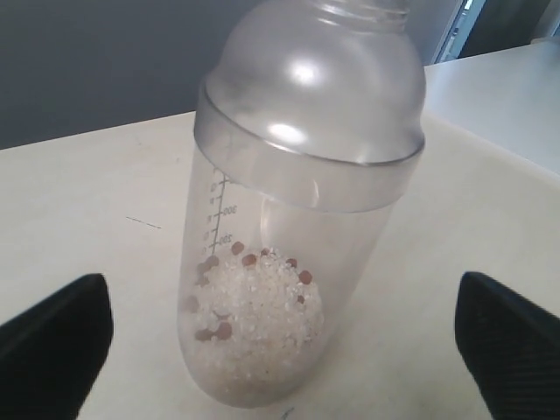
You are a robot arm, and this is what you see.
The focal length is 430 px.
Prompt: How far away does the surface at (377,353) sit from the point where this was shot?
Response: 0.282 m

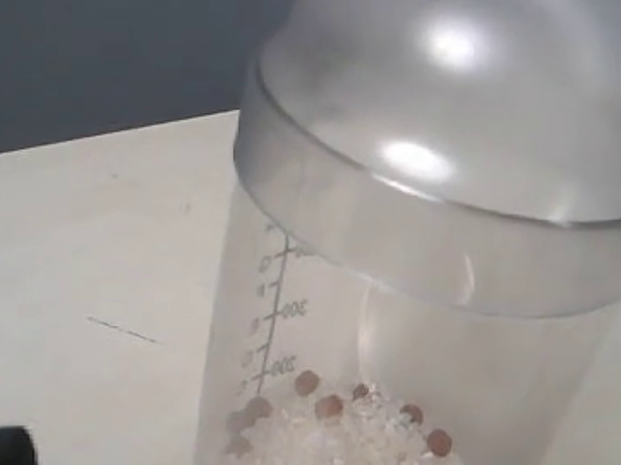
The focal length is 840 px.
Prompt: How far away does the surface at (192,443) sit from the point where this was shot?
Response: 0.297 m

